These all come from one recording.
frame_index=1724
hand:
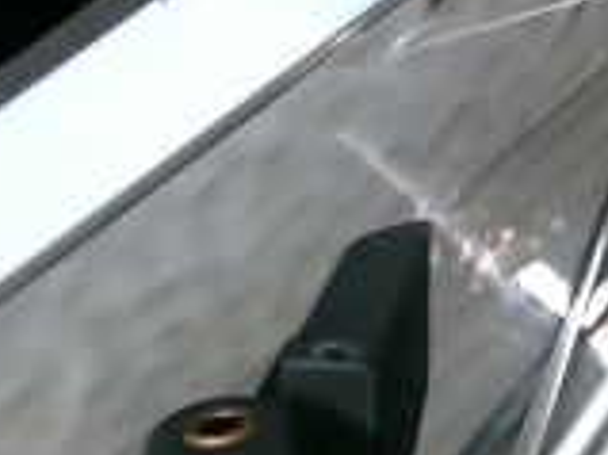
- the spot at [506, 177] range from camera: 227 millimetres
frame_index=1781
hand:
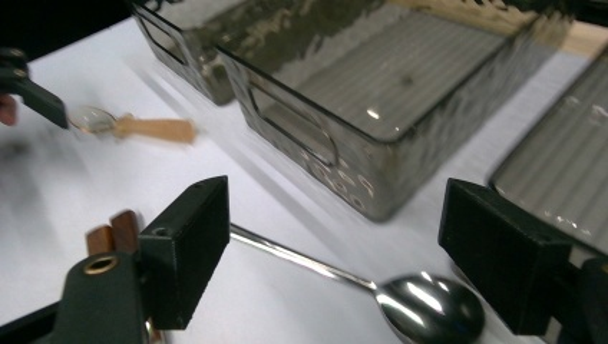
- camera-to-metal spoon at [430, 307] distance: 151 millimetres
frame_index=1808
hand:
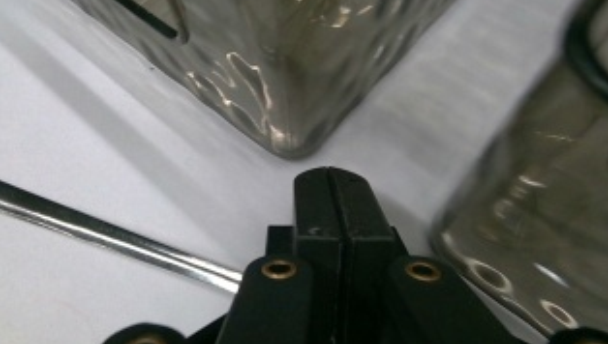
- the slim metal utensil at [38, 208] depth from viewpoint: 123 millimetres
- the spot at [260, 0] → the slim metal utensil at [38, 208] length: 97 millimetres
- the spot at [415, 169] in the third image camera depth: 128 millimetres
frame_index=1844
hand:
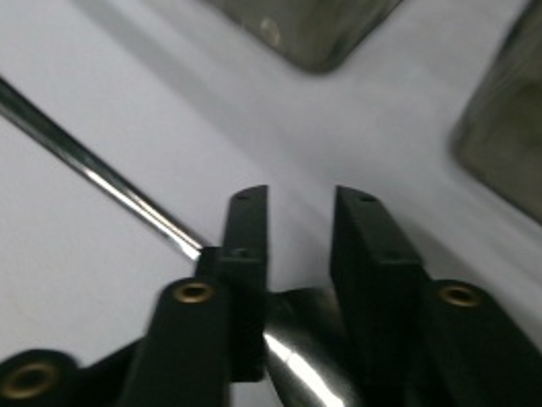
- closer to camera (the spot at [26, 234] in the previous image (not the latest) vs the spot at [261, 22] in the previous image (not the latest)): The spot at [261, 22] in the previous image (not the latest)
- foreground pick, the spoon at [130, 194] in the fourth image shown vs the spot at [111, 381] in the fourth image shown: The spot at [111, 381] in the fourth image shown
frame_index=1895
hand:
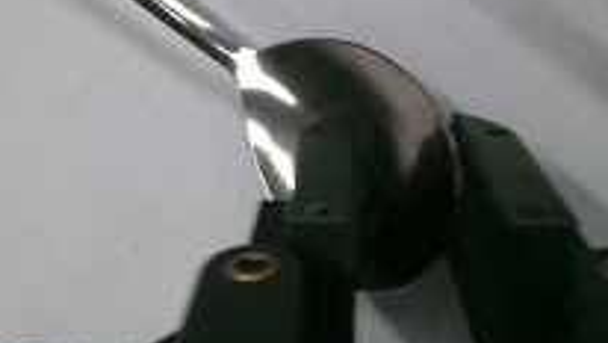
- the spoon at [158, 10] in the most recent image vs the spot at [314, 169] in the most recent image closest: The spot at [314, 169] in the most recent image
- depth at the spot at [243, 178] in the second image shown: 236 millimetres
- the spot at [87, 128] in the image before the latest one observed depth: 141 millimetres
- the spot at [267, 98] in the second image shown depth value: 200 millimetres
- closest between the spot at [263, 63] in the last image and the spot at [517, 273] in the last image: The spot at [517, 273] in the last image
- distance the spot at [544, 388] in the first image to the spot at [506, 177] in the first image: 62 millimetres
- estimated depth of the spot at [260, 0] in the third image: 74 millimetres
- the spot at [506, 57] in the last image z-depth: 120 millimetres
